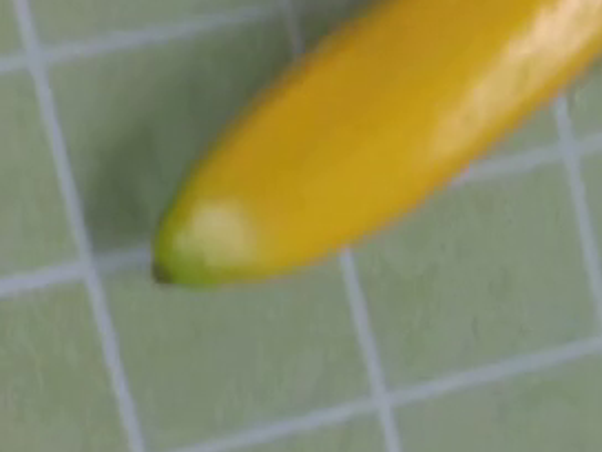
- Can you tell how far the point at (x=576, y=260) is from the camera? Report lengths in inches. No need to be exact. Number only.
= 11
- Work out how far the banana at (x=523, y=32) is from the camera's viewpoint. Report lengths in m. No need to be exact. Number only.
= 0.24
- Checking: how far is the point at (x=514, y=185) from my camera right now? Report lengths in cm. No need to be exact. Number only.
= 27
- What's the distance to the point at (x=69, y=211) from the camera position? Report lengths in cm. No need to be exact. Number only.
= 26
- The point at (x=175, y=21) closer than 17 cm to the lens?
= No.
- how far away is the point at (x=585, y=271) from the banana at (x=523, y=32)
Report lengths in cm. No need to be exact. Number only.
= 6
